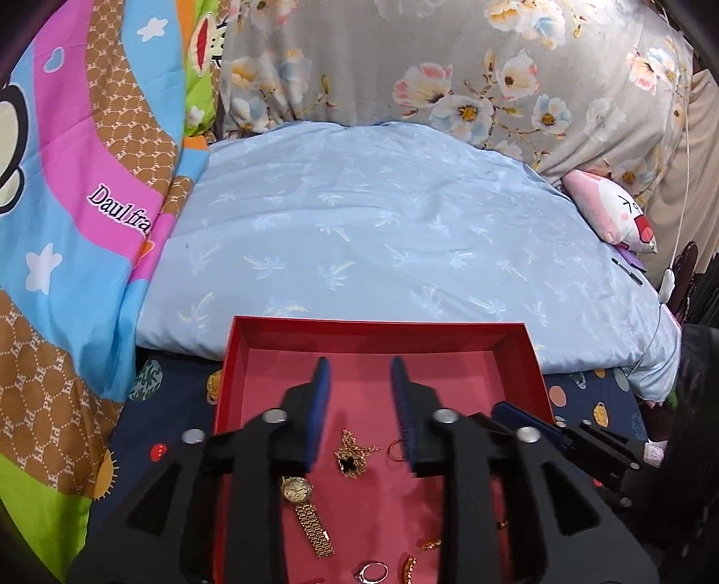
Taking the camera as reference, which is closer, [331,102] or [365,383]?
[365,383]

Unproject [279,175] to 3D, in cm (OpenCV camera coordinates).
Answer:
(-15.2, -22.0, 47.6)

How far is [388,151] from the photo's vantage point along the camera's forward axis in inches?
27.23

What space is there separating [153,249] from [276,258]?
0.523ft

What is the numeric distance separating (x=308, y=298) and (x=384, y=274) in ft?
0.308

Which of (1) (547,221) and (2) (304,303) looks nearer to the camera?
(2) (304,303)

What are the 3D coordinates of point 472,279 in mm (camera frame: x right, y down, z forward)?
(142, -16, 330)

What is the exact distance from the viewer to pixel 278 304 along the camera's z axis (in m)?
0.256

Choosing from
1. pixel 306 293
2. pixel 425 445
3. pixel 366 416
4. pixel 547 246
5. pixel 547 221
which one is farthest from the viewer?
pixel 547 221

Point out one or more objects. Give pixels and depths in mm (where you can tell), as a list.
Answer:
- pale blue pillow (382,234): 374 mm
- bed (170,404): 196 mm
- red box (516,359): 214 mm
- pink plush toy (616,215)

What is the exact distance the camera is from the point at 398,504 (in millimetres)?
156

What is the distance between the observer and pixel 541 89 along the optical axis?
0.573 meters

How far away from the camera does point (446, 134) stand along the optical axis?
0.787 meters

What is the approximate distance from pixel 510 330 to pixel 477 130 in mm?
848

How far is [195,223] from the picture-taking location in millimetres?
328

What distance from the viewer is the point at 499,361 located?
23.6cm

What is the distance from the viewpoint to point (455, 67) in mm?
595

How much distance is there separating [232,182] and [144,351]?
1.108 feet
